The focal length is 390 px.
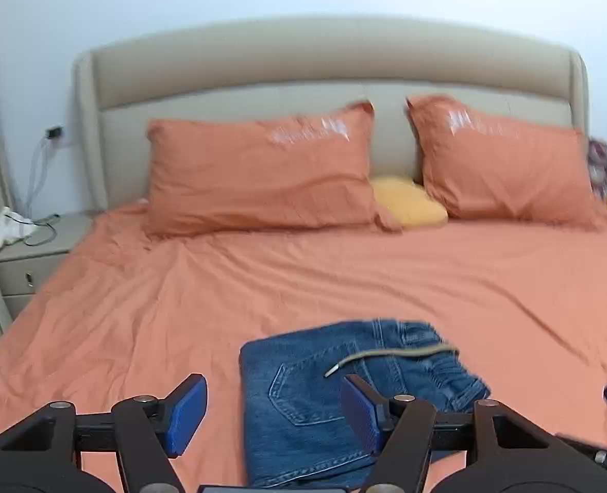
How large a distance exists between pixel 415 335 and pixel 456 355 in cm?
6.8

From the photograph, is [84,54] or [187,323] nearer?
[187,323]

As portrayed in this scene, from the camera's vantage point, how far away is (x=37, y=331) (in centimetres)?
60.0

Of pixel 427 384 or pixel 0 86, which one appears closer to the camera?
pixel 427 384

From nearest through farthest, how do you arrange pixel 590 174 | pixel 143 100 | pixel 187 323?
pixel 187 323 → pixel 143 100 → pixel 590 174

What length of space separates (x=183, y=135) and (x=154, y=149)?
0.104 metres

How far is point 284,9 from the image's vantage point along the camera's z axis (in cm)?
111.6

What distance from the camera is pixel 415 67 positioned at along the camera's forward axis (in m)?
1.160

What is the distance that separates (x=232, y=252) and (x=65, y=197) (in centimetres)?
88.0

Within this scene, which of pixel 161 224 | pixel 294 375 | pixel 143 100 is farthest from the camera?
pixel 143 100

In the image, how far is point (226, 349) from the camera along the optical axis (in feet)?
1.947

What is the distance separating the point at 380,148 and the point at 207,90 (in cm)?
58.9

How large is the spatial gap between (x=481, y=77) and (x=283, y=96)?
27.89 inches

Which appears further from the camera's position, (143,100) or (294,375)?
(143,100)

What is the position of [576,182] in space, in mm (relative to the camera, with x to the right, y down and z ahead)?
(922, -242, 1042)

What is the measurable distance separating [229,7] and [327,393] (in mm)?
1216

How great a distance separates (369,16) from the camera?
3.585 ft

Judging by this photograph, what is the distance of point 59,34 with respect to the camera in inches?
41.19

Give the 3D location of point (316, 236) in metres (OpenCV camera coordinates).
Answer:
(0.033, -0.025, 0.977)

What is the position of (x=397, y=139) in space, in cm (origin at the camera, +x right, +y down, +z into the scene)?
(30.4, -34.8, 118.6)

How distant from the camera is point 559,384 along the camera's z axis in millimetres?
481

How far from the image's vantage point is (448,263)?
83.3cm

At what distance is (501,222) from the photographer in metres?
1.061
